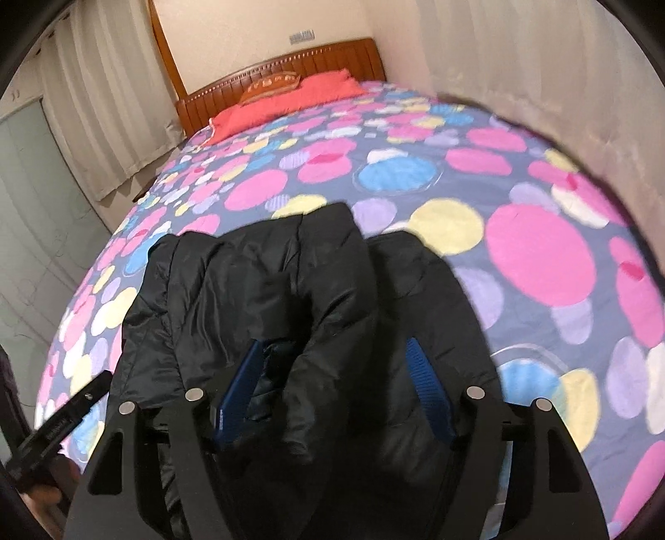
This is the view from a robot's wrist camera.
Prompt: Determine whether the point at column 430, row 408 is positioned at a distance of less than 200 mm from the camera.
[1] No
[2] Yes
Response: 2

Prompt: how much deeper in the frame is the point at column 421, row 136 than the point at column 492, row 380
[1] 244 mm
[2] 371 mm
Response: 2

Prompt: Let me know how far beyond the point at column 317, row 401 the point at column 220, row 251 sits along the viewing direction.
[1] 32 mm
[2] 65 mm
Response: 2

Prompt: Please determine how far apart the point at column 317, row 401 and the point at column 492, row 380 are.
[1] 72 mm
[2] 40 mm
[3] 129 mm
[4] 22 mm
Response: 3

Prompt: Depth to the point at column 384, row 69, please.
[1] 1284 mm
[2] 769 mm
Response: 1

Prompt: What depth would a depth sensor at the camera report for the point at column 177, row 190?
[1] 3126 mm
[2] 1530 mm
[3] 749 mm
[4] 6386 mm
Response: 3

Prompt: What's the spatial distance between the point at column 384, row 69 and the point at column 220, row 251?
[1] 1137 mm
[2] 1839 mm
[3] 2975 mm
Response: 2

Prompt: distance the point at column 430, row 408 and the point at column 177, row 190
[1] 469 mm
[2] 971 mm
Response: 2

